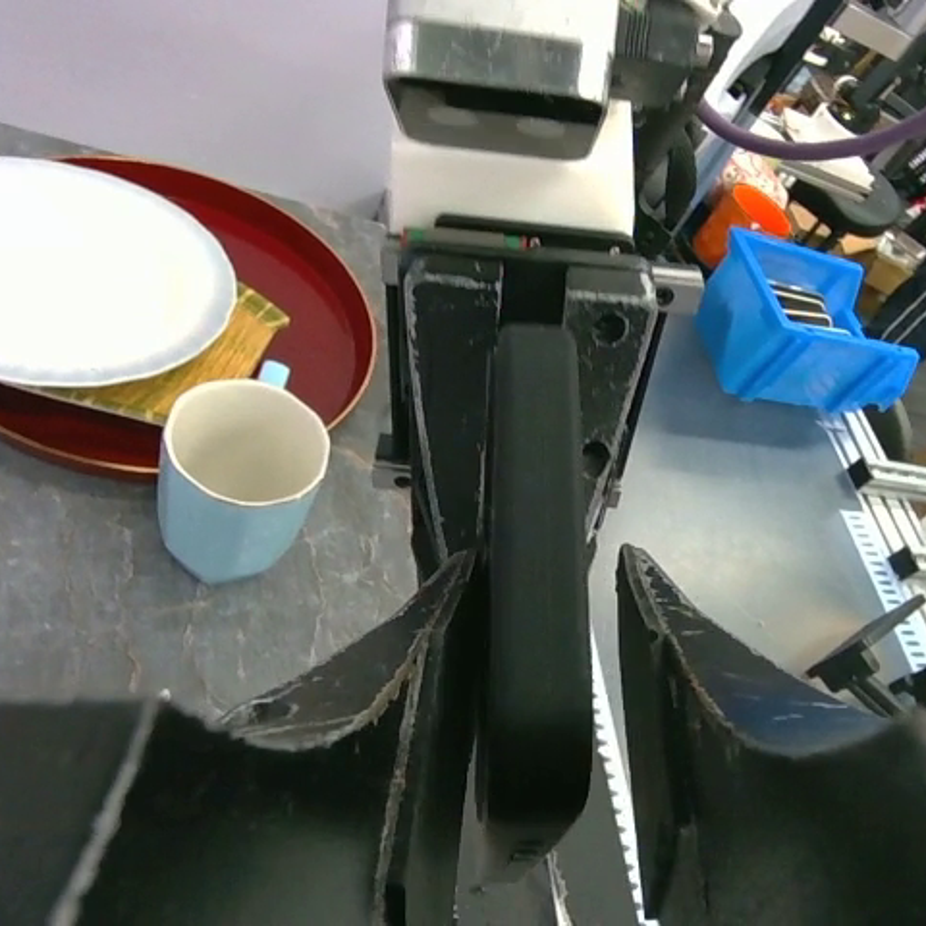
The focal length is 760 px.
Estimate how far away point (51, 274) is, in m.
0.48
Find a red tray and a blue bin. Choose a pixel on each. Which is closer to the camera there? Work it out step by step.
Red tray: at (278, 255), depth ≈ 63.8 cm
Blue bin: at (774, 357), depth ≈ 77.5 cm
Comparison: 63.8 < 77.5
Closer: red tray
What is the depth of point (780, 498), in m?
0.76
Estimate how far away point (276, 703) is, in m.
0.08
